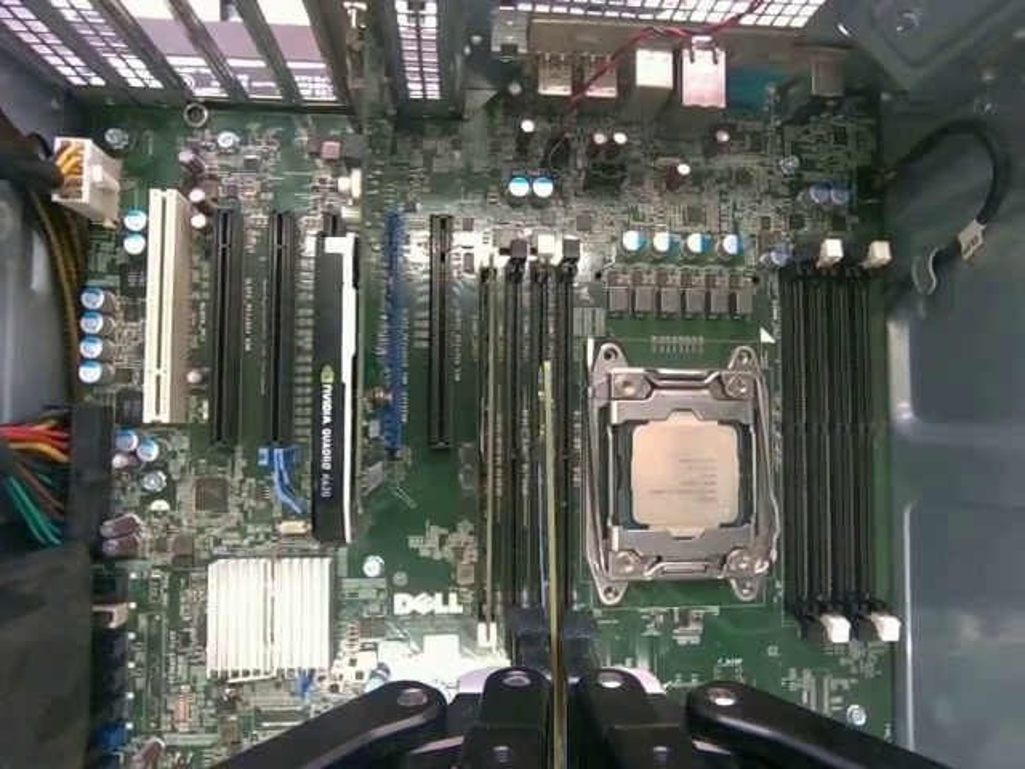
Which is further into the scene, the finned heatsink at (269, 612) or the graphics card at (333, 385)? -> finned heatsink
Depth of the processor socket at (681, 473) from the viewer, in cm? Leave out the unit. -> 24.8
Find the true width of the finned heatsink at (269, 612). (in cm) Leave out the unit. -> 4.3
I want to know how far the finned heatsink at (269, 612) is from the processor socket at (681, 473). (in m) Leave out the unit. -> 0.164
